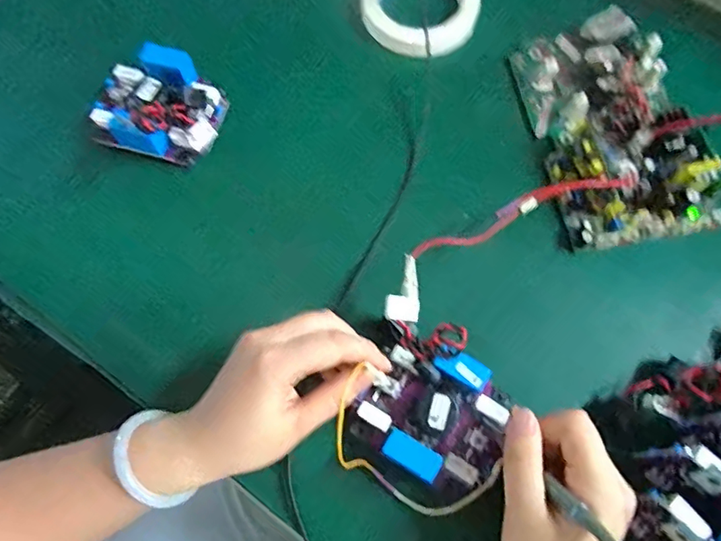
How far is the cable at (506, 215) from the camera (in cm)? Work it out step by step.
Edges: (394, 321), (629, 174)
True span ≈ 19.4 cm
Span in pixels = √((629 - 394)² + (321 - 174)²) = 277 px
Focal length ≈ 510 px
Depth = focal length × true span / span in pixels = 510 × 19.4 / 277 = 35.7 cm
